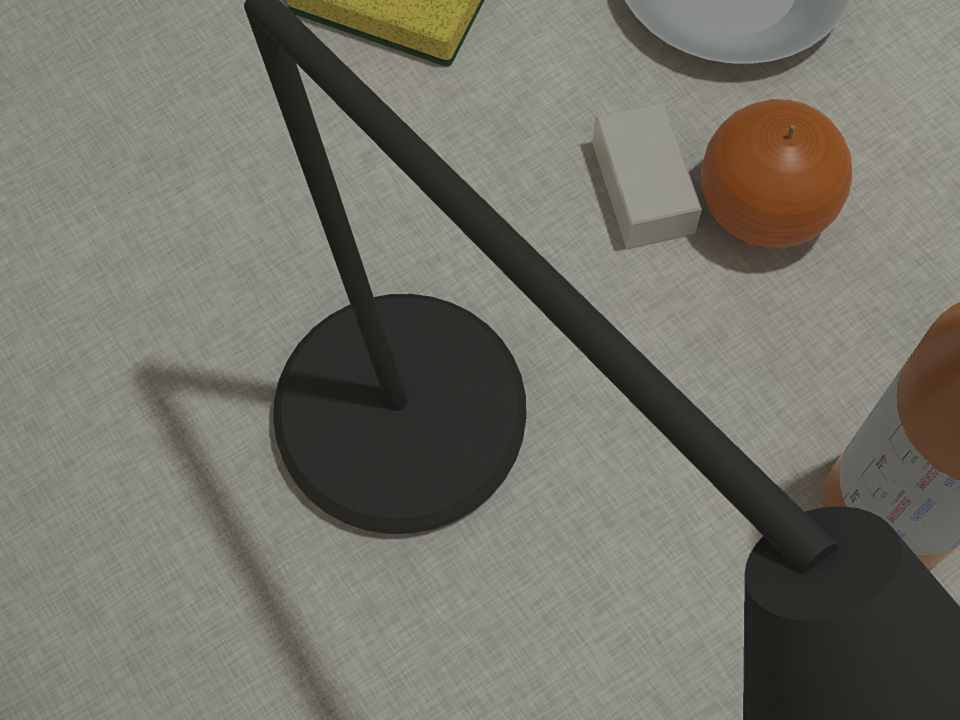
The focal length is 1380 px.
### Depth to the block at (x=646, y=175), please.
0.799 m.

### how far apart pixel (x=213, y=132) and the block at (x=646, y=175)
0.267 m.

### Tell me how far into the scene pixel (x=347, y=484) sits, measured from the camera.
0.740 m.

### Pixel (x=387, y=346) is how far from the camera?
0.709 m.

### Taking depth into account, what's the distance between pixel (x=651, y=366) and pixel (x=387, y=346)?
0.335 m.

